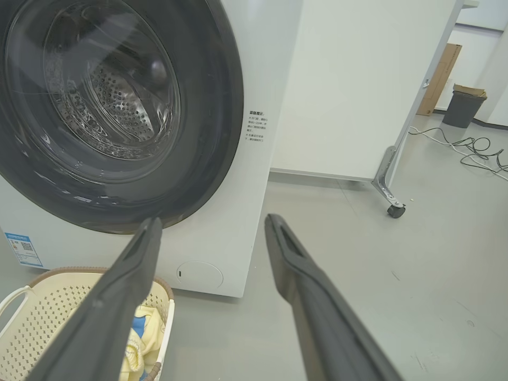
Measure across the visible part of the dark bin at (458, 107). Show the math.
Physical size ≈ 22.7 cm
Edges: (449, 104), (475, 114)
Size in the image = √((475 - 449)² + (114 - 104)²) = 28 px
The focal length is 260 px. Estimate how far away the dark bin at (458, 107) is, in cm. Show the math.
Depth = focal length × physical size / size in the image = 260 × 22.7 / 28 = 210.8 cm
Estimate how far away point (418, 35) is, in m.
0.838
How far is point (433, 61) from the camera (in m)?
0.873
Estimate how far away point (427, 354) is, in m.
0.567
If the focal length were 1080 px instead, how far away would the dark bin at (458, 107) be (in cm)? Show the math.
Depth = focal length × physical size / size in the image = 1080 × 22.7 / 28 = 875.6 cm
